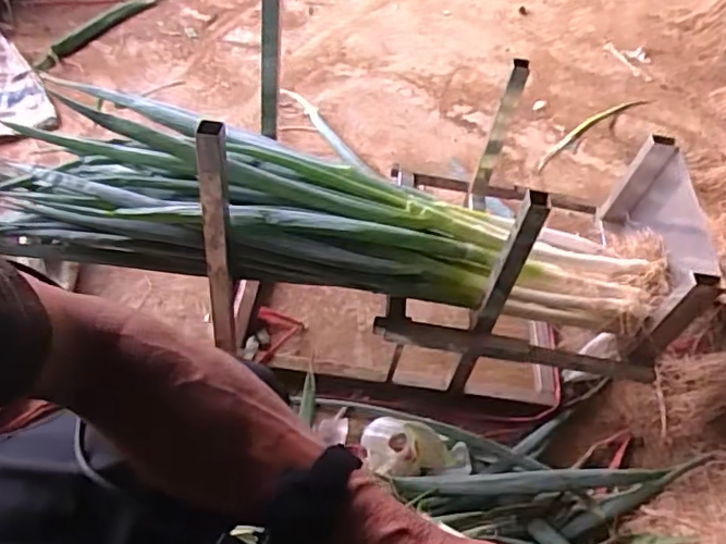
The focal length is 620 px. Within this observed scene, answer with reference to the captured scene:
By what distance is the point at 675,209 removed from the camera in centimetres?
103.8

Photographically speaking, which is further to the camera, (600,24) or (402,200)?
(600,24)

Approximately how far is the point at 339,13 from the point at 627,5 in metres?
0.969

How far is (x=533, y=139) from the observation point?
148.3cm

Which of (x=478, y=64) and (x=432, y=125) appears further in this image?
(x=478, y=64)

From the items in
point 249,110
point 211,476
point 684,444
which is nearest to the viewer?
point 211,476

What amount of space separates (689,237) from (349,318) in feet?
1.955

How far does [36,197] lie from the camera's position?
2.578 ft

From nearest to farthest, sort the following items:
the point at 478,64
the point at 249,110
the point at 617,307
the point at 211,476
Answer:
the point at 211,476
the point at 617,307
the point at 249,110
the point at 478,64

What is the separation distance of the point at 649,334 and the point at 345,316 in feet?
1.589

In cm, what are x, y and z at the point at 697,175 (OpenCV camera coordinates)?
(77.8, -22.4, 144.3)

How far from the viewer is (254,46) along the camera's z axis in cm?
162.0

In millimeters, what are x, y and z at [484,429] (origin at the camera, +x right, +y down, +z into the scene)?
(190, 245, 967)

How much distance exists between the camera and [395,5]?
1806mm

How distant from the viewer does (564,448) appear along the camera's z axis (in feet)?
3.155

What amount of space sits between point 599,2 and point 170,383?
2.058 metres

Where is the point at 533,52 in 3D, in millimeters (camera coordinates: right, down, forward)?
(475, -609, 1723)

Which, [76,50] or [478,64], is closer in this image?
[76,50]

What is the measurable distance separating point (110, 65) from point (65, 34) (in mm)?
149

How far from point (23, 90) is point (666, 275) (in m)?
1.308

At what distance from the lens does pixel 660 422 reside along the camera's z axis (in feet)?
3.323

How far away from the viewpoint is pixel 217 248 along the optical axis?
0.742 m

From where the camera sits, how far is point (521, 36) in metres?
1.771
